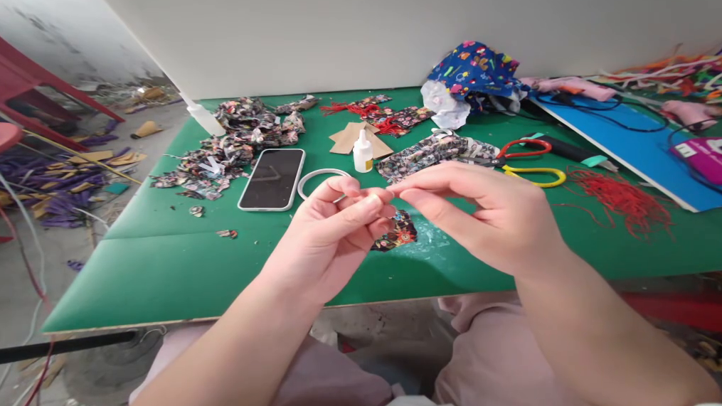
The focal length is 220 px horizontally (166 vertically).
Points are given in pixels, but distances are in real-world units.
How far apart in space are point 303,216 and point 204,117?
15.37 inches

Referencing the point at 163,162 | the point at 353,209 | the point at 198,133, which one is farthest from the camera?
the point at 198,133

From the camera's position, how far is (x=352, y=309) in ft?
2.805

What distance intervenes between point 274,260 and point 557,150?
49.5cm

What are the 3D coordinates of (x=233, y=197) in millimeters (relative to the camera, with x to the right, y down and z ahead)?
(-191, -12, 341)

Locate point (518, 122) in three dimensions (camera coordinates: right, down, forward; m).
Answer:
(0.323, -0.220, 0.429)

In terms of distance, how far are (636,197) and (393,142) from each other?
38.3 cm

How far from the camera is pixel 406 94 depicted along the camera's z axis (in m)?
0.496

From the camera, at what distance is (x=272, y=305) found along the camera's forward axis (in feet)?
0.484

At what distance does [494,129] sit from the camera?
419 millimetres

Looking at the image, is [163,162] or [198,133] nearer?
[163,162]

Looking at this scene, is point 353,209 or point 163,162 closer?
point 353,209

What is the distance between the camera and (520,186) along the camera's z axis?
0.348 feet

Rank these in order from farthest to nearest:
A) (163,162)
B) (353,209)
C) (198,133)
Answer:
1. (198,133)
2. (163,162)
3. (353,209)

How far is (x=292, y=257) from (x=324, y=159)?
0.287 meters

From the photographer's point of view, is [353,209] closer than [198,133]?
Yes

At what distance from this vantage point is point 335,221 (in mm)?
138

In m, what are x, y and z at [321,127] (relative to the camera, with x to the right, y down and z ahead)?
(-0.080, -0.201, 0.437)

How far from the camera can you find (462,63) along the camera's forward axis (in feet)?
1.239

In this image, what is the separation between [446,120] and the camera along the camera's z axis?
42.7 cm

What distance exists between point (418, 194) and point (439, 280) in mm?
196

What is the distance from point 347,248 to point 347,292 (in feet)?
0.416

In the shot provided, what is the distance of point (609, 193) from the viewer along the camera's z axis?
1.050ft
